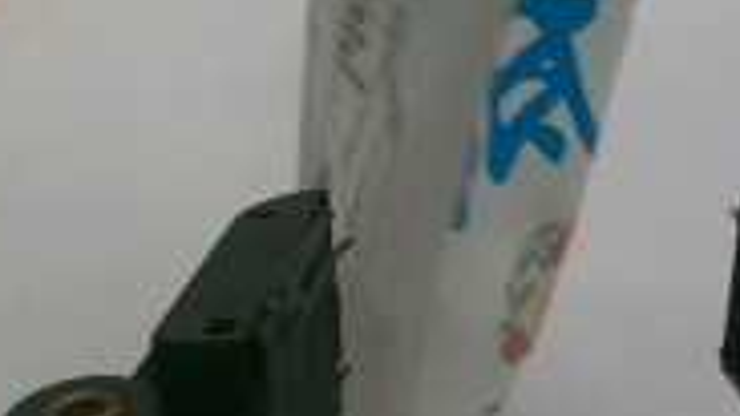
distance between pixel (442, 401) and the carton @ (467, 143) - 5.4 cm
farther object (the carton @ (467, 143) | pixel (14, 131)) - pixel (14, 131)
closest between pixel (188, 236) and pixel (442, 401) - pixel (442, 401)
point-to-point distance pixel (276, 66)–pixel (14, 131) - 8.6 cm
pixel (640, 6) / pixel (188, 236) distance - 21.7 cm
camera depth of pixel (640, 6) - 36.2 cm
